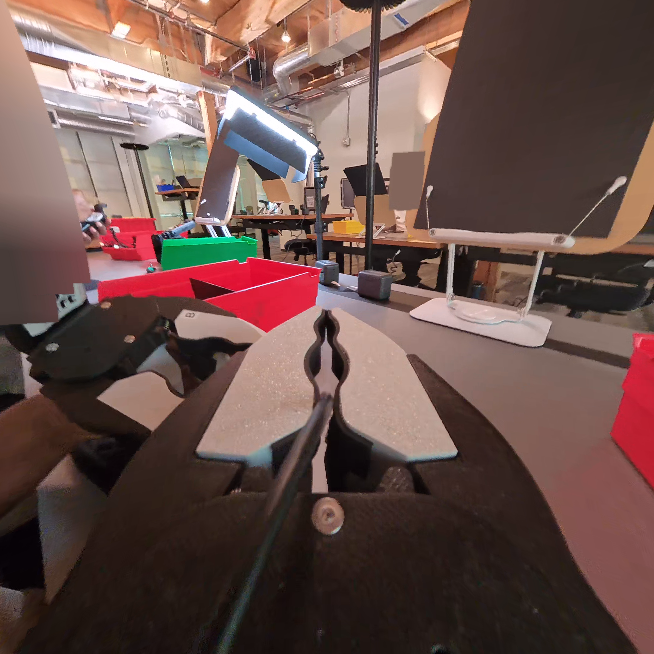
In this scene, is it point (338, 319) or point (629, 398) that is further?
point (629, 398)

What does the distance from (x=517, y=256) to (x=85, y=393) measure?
187.5 cm

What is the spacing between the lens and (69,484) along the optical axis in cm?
22.3

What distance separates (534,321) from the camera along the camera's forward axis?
0.525 m

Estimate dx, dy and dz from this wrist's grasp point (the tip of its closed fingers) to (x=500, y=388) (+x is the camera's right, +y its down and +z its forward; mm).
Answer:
(213, 83, 192)

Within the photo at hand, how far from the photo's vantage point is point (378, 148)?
478.7 cm

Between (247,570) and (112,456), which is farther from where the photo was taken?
(112,456)

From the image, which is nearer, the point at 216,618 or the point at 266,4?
the point at 216,618

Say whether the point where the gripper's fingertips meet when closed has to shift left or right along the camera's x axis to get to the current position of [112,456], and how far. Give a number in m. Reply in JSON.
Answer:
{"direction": "left", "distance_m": 0.174}

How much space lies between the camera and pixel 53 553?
0.583 feet

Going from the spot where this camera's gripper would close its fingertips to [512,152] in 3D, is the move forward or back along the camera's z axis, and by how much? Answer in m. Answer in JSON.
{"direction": "forward", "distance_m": 0.288}

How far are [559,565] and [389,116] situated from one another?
5776mm

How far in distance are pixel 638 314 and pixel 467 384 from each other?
3.416 m

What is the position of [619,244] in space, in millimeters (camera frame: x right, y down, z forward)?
(389, -110, 365)

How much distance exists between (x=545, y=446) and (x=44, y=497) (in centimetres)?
42.5

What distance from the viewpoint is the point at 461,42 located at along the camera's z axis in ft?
1.594

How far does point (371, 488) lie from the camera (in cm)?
21.5

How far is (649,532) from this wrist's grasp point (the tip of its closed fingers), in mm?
267

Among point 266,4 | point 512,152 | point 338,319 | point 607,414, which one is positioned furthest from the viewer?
point 266,4

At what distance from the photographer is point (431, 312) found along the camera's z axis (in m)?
0.569

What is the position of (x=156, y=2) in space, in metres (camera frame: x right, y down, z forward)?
(-2.195, -4.181, 3.540)

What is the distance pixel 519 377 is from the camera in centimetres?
35.7

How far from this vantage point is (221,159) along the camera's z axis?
3.758ft

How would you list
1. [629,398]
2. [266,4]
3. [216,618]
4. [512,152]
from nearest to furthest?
1. [216,618]
2. [629,398]
3. [512,152]
4. [266,4]

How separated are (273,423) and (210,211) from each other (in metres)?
1.292

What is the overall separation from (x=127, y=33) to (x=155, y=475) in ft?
20.167

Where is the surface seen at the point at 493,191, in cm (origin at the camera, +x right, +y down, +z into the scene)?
(27.5, -22.3, 45.2)
